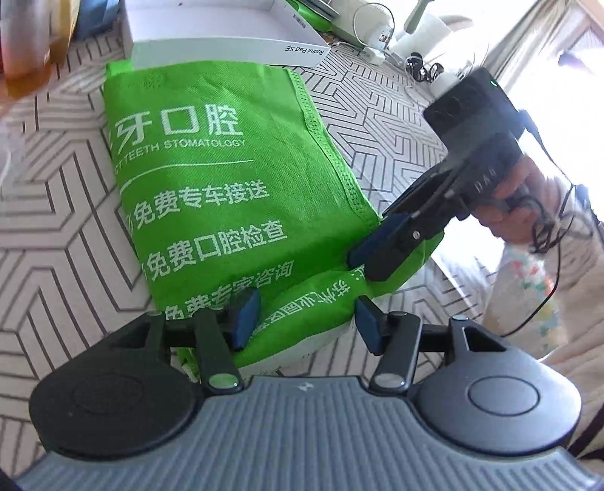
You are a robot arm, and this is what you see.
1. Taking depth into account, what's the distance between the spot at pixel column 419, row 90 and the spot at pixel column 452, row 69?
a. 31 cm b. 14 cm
b. 14 cm
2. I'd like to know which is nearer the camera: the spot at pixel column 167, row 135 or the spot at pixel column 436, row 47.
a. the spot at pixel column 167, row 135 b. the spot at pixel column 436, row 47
a. the spot at pixel column 167, row 135
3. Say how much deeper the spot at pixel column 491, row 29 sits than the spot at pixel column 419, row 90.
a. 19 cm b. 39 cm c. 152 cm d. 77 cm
d. 77 cm
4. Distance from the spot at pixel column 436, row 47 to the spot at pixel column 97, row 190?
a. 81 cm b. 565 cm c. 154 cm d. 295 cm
a. 81 cm
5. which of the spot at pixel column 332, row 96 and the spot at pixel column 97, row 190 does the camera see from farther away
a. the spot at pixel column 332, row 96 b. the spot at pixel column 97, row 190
a. the spot at pixel column 332, row 96
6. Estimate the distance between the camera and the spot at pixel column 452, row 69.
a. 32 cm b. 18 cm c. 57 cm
c. 57 cm
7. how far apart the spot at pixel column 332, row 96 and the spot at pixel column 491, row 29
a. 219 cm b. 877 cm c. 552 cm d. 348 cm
a. 219 cm
